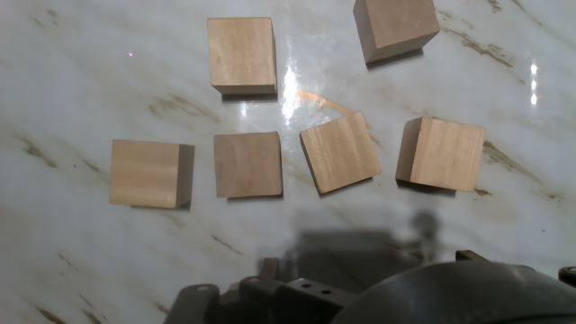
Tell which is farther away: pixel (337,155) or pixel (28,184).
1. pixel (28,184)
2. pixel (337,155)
1
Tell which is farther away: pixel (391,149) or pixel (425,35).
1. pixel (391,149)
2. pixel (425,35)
1
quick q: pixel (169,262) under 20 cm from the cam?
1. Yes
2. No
2
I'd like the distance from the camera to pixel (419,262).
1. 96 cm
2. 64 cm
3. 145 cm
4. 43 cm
4
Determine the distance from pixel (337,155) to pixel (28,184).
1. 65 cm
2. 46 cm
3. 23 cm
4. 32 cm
4
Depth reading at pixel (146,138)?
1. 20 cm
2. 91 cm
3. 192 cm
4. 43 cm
4
